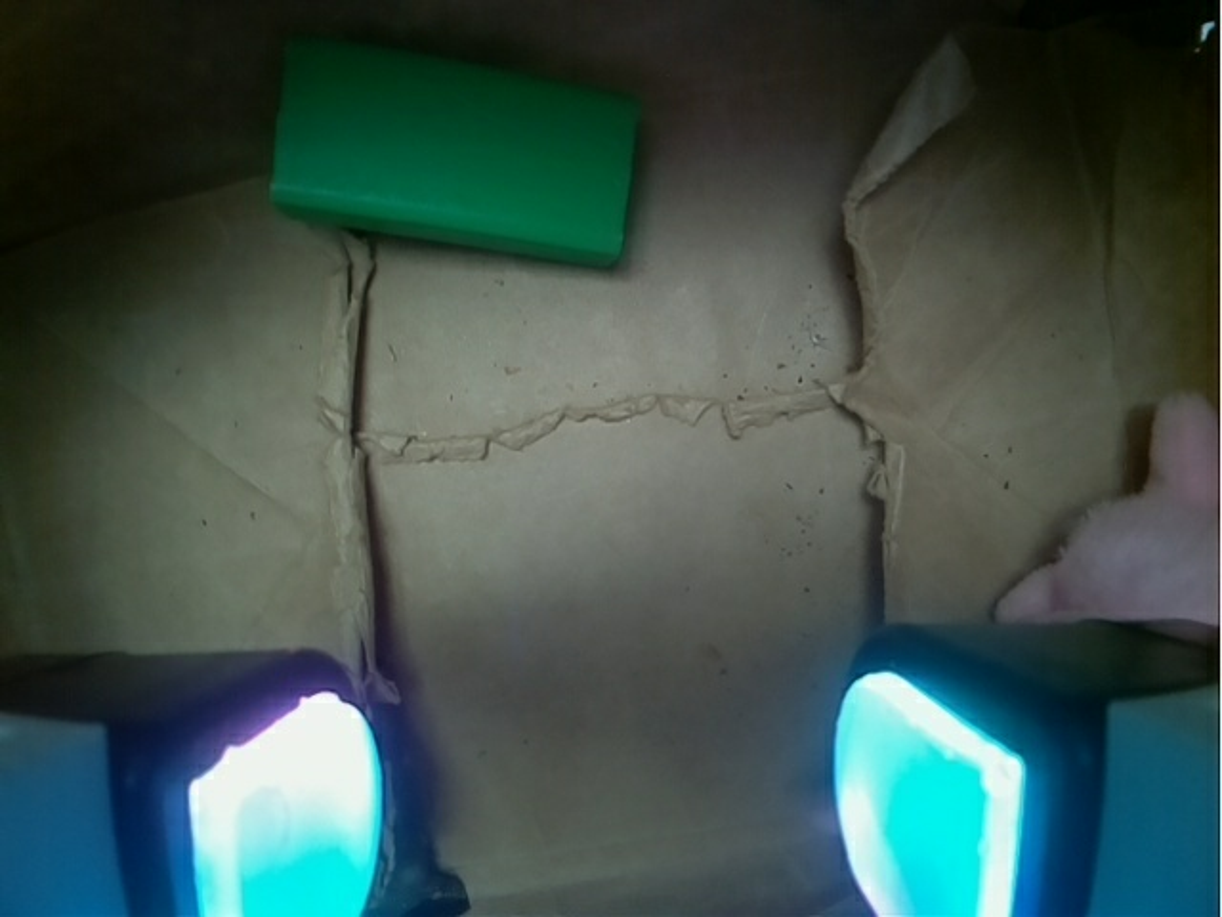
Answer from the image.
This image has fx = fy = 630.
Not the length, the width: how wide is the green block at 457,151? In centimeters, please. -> 3.4 cm.
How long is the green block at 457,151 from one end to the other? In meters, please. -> 0.067 m.
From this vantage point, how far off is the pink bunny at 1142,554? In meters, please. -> 0.105 m.
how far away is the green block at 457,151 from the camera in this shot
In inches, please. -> 4.6 in.
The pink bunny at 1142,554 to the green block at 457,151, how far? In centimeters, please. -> 14.5 cm.
